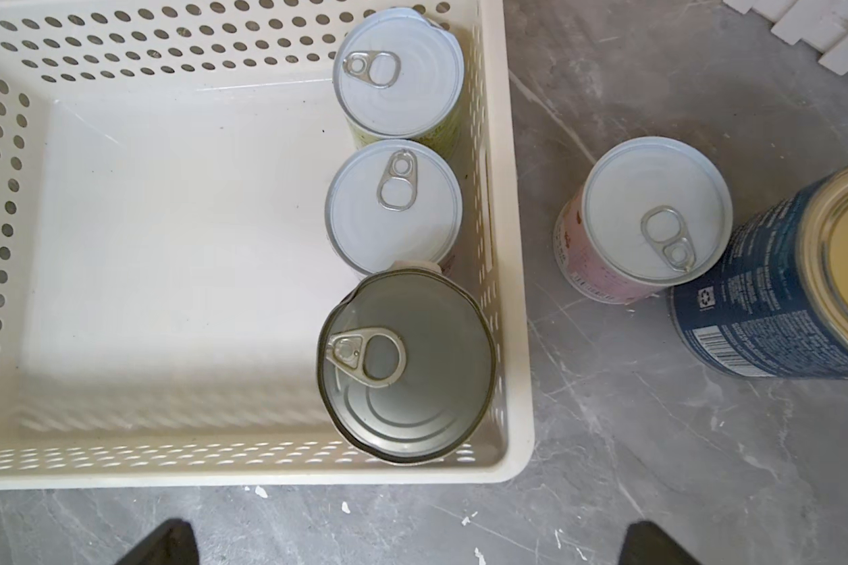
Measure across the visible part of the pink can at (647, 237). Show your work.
Physical size ≈ 7.3 cm
Edge pixels: (613, 148), (666, 287)
Size in the image = sqrt((666 - 613)^2 + (287 - 148)^2) = 149 px
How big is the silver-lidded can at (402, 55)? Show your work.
Physical size ≈ 7.4 cm
Edge pixels: (389, 137), (410, 9)
Size in the image = sqrt((410 - 389)^2 + (137 - 9)^2) = 130 px
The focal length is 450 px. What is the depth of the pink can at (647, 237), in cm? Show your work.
Depth = focal length * physical size / size in the image = 450 * 7.3 / 149 = 22.0 cm
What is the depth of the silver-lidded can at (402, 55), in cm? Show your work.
Depth = focal length * physical size / size in the image = 450 * 7.4 / 130 = 25.6 cm
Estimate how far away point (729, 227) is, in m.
0.230
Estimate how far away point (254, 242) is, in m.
0.312
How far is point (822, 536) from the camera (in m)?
0.258
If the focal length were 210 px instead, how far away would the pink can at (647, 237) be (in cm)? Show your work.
Depth = focal length * physical size / size in the image = 210 * 7.3 / 149 = 10.3 cm
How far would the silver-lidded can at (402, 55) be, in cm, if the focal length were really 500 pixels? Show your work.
Depth = focal length * physical size / size in the image = 500 * 7.4 / 130 = 28.5 cm
